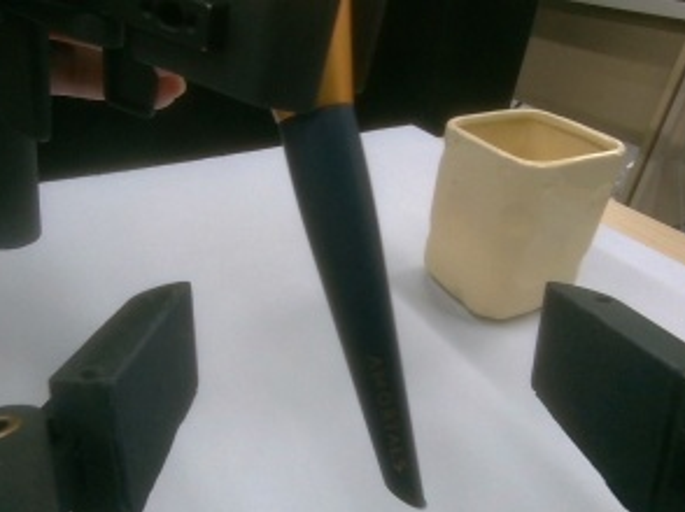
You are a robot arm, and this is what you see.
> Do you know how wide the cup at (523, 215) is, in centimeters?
Probably around 9.8 cm.
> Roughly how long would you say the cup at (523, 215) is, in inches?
I'd say 5.4 in.
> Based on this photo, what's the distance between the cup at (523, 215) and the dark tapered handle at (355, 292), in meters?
About 0.196 m apart.
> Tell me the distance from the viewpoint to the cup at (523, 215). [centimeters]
Its depth is about 27.4 cm.
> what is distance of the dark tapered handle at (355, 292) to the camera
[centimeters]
Close to 11.2 cm.
